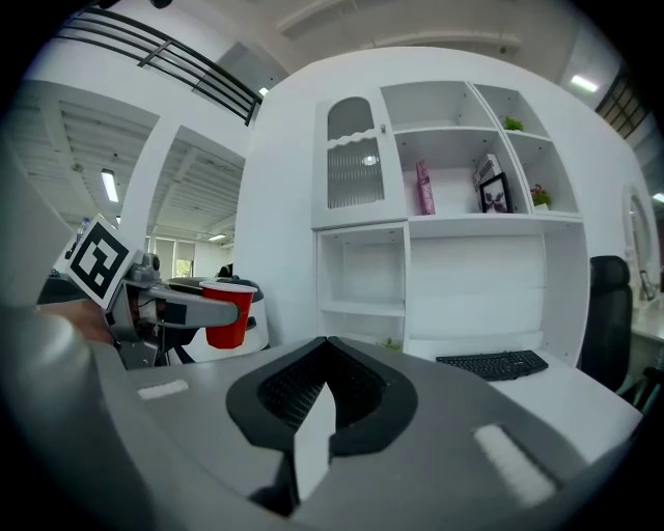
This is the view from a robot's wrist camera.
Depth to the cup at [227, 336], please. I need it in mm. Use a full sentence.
The cup at [227, 336] sits 156 millimeters from the camera.
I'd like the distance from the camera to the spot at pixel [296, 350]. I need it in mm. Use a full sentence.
The camera is separated from the spot at pixel [296, 350] by 88 millimeters.
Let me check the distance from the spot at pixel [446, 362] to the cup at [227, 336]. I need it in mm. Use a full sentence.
A string stretched from the spot at pixel [446, 362] to the cup at [227, 336] would measure 670 millimeters.
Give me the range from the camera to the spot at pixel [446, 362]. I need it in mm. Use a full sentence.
The distance between the camera and the spot at pixel [446, 362] comes out to 440 millimeters.
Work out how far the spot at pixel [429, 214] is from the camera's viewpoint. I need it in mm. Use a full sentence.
The distance from the camera to the spot at pixel [429, 214] is 442 millimeters.
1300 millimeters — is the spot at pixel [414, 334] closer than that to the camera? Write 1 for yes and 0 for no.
1
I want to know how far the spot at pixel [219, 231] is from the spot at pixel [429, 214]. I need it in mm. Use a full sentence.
Taking depth into account, the spot at pixel [219, 231] and the spot at pixel [429, 214] are 5322 millimeters apart.
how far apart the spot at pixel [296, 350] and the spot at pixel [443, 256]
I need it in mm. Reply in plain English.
Straight-line distance, the spot at pixel [296, 350] to the spot at pixel [443, 256]: 681 millimeters.
